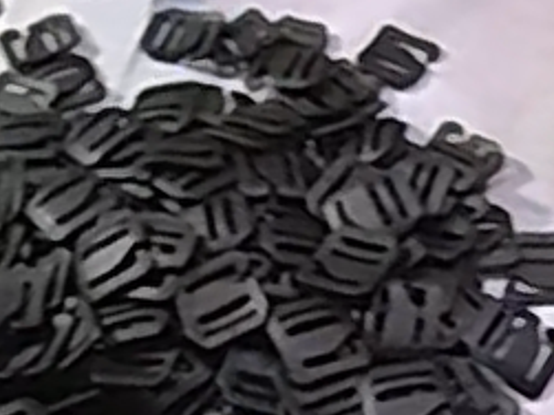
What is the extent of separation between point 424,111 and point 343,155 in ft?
0.185

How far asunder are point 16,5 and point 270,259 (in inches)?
8.94

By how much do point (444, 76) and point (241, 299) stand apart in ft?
0.551

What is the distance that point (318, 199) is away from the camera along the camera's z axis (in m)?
0.506

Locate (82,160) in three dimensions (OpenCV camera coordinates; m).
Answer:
(-0.076, -0.018, 0.532)

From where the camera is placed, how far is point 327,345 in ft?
1.493

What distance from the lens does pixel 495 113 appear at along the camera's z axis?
558 mm

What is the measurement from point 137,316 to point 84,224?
2.10 inches

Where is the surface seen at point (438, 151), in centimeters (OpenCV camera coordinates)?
(6.5, -2.3, 52.2)

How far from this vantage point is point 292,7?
2.006ft

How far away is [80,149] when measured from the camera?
0.540m

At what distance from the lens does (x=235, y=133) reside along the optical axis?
539mm

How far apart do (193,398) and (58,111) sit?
0.174 metres

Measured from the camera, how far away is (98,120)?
557mm

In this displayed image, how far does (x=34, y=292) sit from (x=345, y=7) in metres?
0.216

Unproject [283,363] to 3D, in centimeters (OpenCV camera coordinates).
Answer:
(0.2, 5.4, 45.0)

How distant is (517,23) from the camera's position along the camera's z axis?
1.969 ft

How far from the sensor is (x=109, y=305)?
1.548 ft
